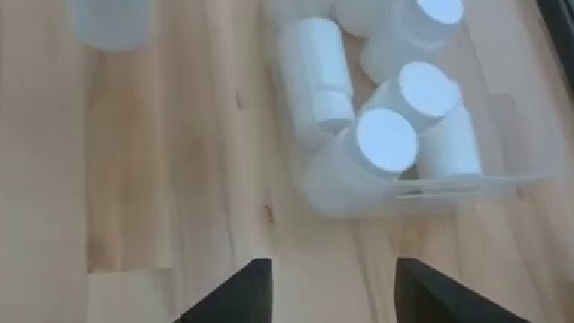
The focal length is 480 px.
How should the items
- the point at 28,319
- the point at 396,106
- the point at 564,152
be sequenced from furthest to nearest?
the point at 564,152 > the point at 396,106 > the point at 28,319

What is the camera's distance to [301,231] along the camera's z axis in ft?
0.956

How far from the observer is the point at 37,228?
0.245 metres

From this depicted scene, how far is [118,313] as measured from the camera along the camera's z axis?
0.788 ft

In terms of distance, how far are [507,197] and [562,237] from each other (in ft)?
0.173

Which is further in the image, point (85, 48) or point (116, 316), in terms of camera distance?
point (85, 48)

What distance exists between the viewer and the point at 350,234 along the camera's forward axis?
0.300 meters

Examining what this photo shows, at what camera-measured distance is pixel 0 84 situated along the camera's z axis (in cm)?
27.2

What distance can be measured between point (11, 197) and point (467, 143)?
0.869ft

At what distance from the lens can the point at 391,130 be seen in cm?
24.9

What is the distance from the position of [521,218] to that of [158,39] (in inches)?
11.17

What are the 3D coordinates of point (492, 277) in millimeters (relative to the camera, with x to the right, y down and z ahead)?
(140, 79, 322)

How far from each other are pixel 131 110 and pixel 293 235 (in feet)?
0.400

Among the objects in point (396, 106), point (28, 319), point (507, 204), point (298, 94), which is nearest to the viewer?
point (28, 319)

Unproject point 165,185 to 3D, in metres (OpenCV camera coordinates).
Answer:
(-0.069, 0.014, 0.277)

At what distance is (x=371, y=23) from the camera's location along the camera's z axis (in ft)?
1.155

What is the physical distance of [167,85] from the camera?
305mm

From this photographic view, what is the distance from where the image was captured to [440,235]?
12.65 inches

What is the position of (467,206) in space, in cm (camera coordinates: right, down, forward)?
(12.8, 3.2, 33.9)

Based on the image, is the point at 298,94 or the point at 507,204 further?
the point at 507,204

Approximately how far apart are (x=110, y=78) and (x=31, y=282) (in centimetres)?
12.7

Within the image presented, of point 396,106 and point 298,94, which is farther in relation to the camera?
point 298,94

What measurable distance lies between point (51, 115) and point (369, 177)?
18.0 cm
